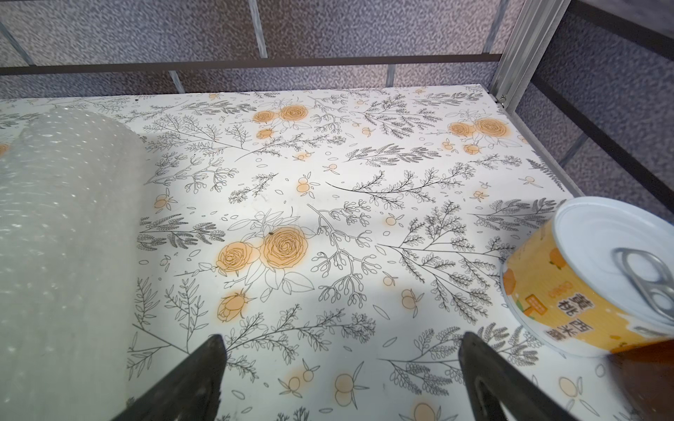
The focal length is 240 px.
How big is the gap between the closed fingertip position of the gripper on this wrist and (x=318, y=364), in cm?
6.5

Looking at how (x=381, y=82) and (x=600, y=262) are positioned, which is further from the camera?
(x=381, y=82)

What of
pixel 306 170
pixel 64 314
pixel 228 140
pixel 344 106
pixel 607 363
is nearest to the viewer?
pixel 64 314

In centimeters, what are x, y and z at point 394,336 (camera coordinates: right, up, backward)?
(3.6, -7.7, -15.6)

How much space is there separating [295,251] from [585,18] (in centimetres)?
44.4

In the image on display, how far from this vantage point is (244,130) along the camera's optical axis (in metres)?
0.31

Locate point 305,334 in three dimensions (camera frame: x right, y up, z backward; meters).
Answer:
(-0.023, -0.076, -0.157)

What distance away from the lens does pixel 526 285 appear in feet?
0.51

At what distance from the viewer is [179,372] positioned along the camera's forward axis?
7.3 cm

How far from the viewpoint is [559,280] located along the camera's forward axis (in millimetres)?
134

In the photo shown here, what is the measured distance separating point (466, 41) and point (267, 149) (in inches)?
14.09

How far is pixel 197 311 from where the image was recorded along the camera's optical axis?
166 millimetres

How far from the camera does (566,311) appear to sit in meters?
0.14

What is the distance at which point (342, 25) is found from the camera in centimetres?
35.8

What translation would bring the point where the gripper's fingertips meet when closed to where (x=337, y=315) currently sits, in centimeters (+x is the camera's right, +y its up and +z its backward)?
(-0.2, -1.6, -6.9)

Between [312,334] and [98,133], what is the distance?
24.5 cm

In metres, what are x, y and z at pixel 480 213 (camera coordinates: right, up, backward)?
(0.131, -0.001, -0.221)

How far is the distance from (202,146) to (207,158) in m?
0.02

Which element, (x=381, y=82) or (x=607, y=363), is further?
(x=381, y=82)

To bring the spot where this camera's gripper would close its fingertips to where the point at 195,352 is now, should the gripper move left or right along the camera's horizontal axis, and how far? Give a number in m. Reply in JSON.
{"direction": "left", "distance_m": 0.051}

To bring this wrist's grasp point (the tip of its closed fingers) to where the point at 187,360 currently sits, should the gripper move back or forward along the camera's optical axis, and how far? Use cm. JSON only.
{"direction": "back", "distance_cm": 1.8}

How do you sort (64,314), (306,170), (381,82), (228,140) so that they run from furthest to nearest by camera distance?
1. (381,82)
2. (228,140)
3. (306,170)
4. (64,314)

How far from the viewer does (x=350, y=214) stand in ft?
0.72

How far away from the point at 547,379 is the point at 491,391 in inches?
4.20

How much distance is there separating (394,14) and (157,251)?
41.5 centimetres

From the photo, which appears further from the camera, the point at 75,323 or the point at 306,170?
the point at 306,170

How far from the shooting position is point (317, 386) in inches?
5.49
